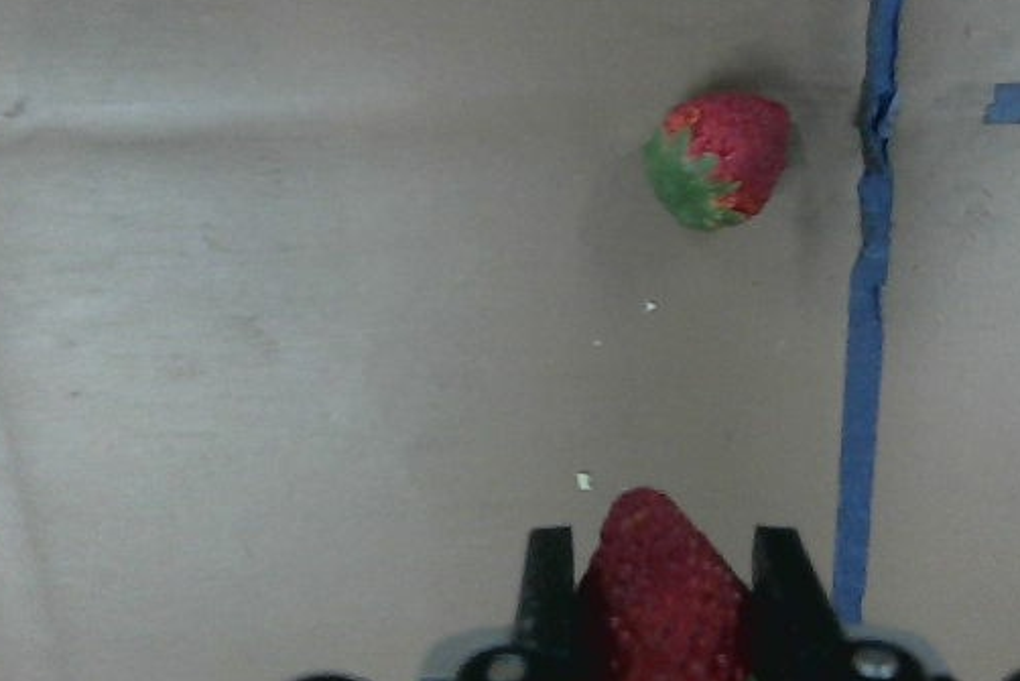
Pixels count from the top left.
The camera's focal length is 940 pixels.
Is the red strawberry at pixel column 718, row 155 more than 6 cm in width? no
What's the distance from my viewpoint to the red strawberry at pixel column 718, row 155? 20.9 cm
